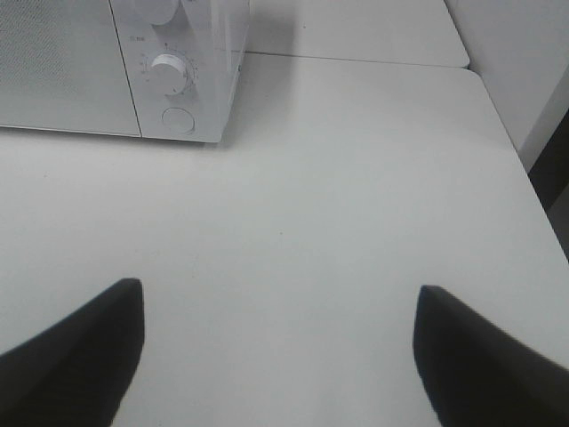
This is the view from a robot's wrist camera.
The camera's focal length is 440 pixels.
Taking x to grow rightward, would the offset dx = x_centre - x_object for the knob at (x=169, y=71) be negative or positive?
A: negative B: positive
B
If this photo were rotated 90 degrees clockwise, would the microwave at (x=143, y=68) end up nearer the bottom or top?
A: top B: bottom
A
To get the knob out of the picture by the shortest sideways route, do I slide it left or right?
A: left B: right
A
